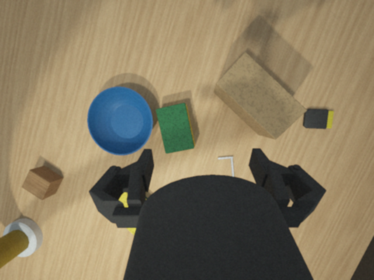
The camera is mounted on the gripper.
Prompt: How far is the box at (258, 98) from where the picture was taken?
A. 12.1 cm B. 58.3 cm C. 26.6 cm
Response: C.

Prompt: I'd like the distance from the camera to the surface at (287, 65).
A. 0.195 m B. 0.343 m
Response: B.

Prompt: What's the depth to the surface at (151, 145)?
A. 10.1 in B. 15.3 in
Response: B.

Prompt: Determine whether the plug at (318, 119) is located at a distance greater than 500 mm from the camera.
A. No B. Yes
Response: A.

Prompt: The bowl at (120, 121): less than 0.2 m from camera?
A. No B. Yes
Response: A.

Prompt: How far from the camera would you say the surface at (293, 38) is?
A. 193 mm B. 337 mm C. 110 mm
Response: B.

